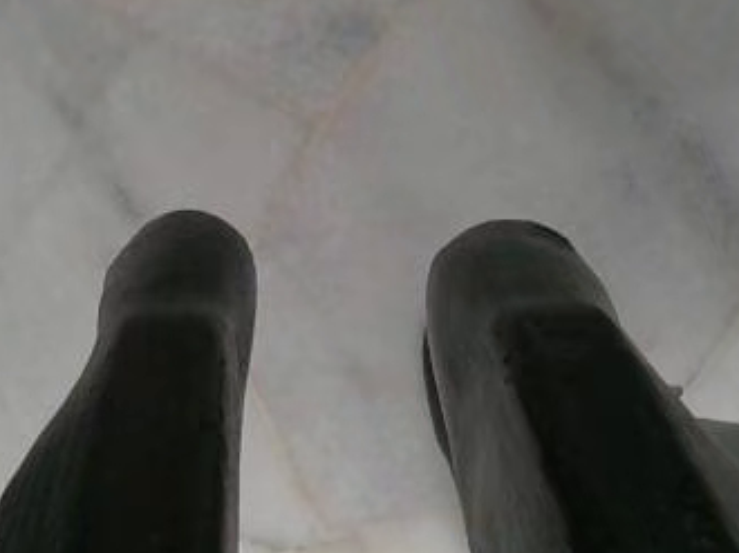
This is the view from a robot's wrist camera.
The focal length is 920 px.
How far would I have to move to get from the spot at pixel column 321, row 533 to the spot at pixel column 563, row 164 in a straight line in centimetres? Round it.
30

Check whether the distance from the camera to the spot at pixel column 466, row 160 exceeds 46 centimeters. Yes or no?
Yes

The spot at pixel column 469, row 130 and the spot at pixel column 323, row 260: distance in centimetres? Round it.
13

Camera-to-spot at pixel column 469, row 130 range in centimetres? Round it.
61

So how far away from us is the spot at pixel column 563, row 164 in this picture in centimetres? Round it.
61

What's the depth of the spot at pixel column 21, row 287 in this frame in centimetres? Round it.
65

